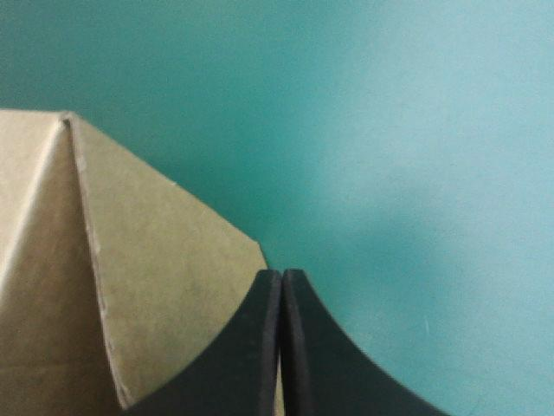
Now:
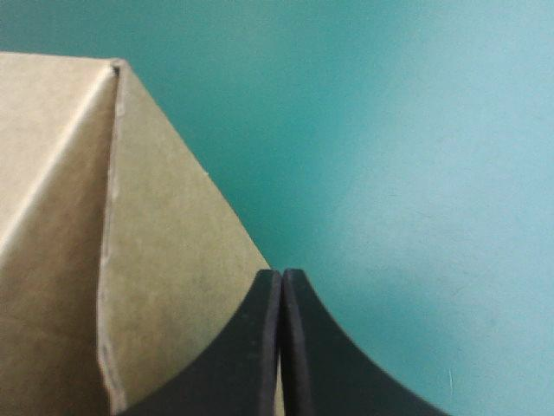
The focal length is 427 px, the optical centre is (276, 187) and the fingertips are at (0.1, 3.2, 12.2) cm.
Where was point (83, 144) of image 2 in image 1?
[48, 199]
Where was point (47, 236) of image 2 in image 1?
[30, 289]
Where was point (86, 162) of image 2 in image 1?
[53, 214]
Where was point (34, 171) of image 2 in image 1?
[6, 236]
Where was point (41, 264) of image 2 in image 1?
[29, 315]
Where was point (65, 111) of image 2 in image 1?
[24, 171]
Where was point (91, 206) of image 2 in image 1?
[66, 250]
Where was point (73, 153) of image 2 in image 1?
[40, 212]
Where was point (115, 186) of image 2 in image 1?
[96, 241]
